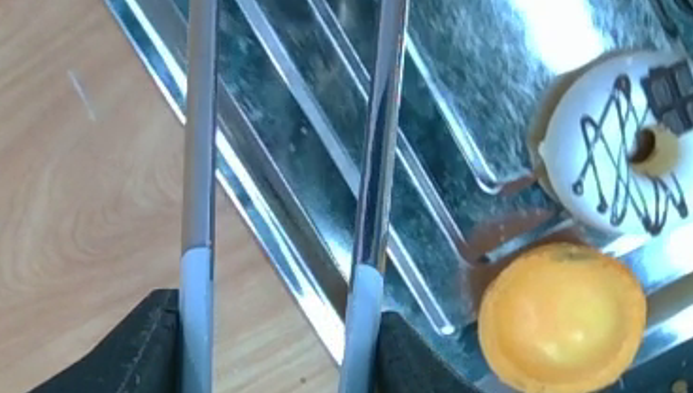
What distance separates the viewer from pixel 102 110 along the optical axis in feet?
1.021

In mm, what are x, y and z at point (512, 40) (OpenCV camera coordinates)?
(61, -58, 312)

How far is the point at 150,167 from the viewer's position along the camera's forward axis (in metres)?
0.317

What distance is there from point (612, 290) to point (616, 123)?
0.062 m

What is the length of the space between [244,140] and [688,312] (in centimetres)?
18.8

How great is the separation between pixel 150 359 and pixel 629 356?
252mm

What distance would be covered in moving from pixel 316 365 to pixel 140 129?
0.121 meters

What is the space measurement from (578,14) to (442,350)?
0.468 feet

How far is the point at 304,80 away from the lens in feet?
1.023

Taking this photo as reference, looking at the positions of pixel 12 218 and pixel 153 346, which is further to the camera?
pixel 12 218

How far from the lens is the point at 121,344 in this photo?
0.113 meters

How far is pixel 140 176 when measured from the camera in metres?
0.318

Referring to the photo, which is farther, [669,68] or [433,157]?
[433,157]

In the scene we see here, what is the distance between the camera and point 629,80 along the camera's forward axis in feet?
0.948

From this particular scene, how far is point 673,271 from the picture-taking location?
0.338 m

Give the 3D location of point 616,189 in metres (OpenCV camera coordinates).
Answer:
(0.094, -0.002, 0.295)

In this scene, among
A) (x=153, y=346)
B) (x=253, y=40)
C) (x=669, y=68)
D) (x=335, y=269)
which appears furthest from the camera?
(x=335, y=269)

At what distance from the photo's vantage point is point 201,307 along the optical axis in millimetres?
132

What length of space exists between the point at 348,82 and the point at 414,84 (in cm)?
2.5

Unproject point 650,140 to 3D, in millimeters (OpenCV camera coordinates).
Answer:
(113, -21, 315)

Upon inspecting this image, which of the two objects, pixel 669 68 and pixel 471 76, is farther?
pixel 471 76

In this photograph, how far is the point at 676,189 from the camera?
29.7cm

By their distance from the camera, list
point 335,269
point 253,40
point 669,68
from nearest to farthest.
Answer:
point 669,68, point 253,40, point 335,269
